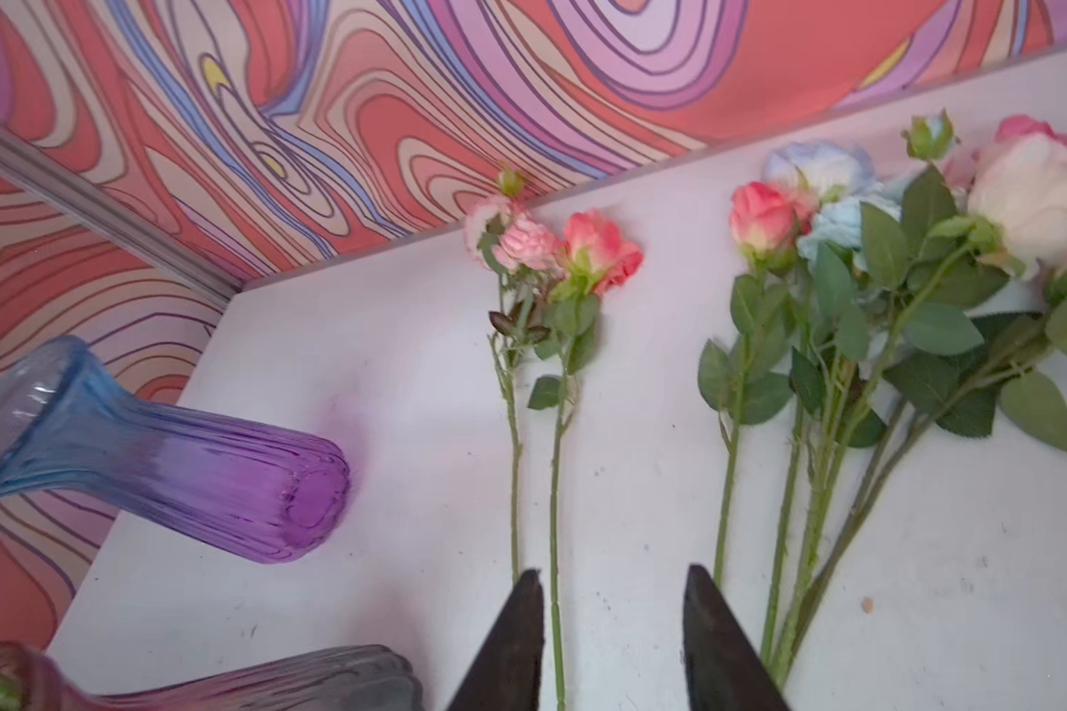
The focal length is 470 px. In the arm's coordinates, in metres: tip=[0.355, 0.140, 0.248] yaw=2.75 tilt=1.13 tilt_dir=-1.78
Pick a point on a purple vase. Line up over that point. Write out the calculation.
Purple vase: pixel (243, 485)
Going straight down, the gripper lands at: (748, 654)
Gap right in the image ≈ -0.347 m
Gap up in the image ≈ 0.108 m
Image right, in the arm's axes = (cos(yaw), sin(yaw)) = (cos(2.75), sin(2.75)) = (-0.924, 0.382)
Image up, in the arm's axes = (-sin(yaw), cos(yaw)) = (-0.382, -0.924)
Move = gap right × image right + gap up × image up = -0.347 × (-0.924, 0.382) + 0.108 × (-0.382, -0.924) = (0.279, -0.232) m
New position = tip + move = (0.355, 0.140) + (0.279, -0.232) = (0.634, -0.092) m
Distance to move = √(0.279² + (-0.232)²) = 0.363 m
Lined up before moving (within 0.02 m)? 0.363 ≥ 0.02, so no
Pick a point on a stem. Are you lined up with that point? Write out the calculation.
Stem: pixel (800, 418)
Going straight down, the gripper lands at: (748, 654)
Gap right in the image ≈ 0.058 m
Gap up in the image ≈ 0.120 m
Image right, in the arm's axes = (cos(yaw), sin(yaw)) = (cos(2.75), sin(2.75)) = (-0.924, 0.382)
Image up, in the arm's axes = (-sin(yaw), cos(yaw)) = (-0.382, -0.924)
Move = gap right × image right + gap up × image up = 0.058 × (-0.924, 0.382) + 0.120 × (-0.382, -0.924) = (-0.099, -0.089) m
New position = tip + move = (0.355, 0.140) + (-0.099, -0.089) = (0.256, 0.051) m
Distance to move = √((-0.099)² + (-0.089)²) = 0.133 m
Lined up (within 0.02 m)? 0.133 ≥ 0.02, so no
